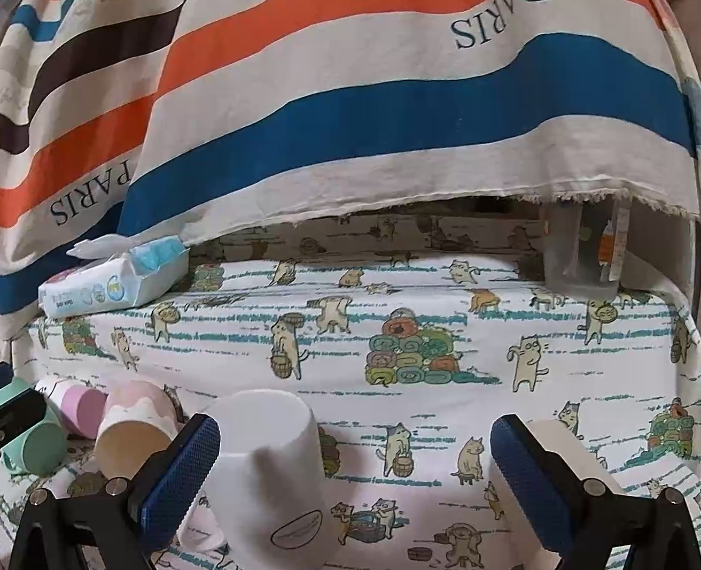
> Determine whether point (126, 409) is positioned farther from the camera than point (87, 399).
nope
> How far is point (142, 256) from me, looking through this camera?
approx. 12.0 inches
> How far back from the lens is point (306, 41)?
approx. 9.6 inches
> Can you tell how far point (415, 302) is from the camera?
approx. 9.7 inches
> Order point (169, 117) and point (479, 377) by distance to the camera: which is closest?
point (479, 377)
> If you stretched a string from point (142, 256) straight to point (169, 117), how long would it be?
approx. 6.2 inches
